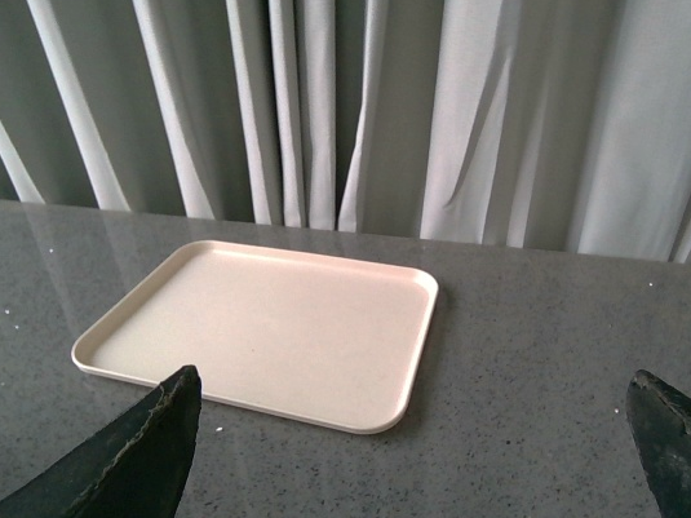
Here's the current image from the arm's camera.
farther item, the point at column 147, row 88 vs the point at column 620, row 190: The point at column 147, row 88.
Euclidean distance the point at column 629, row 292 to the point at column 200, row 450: 449 mm.
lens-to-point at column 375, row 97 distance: 547 mm.
